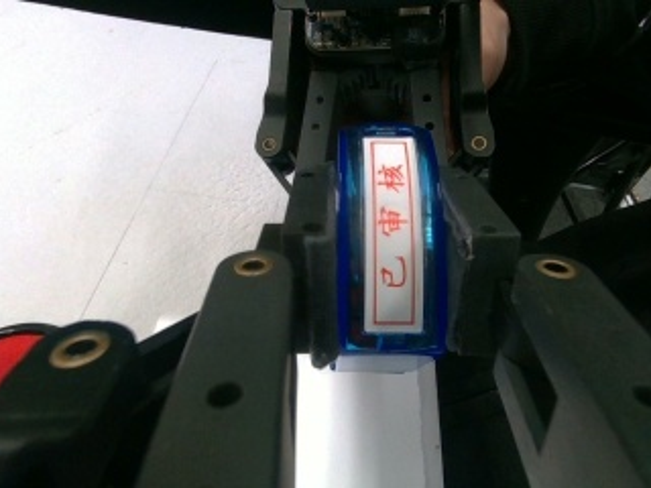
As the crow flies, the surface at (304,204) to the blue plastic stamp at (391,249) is 2.2 cm.
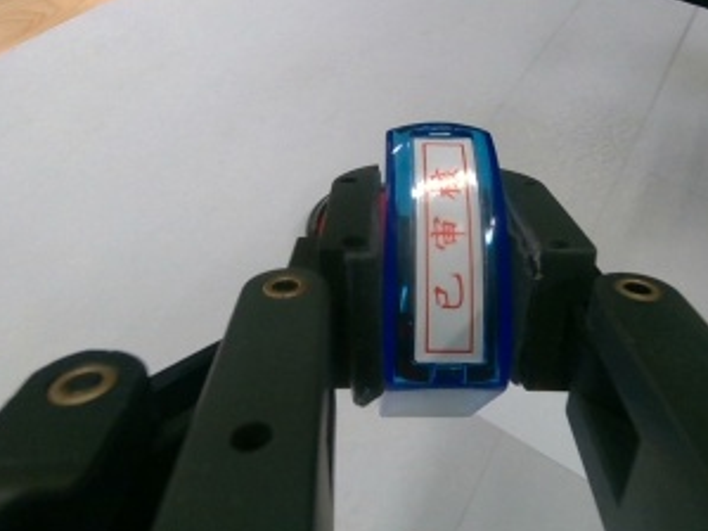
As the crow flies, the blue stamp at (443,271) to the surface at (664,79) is 38.6 cm.
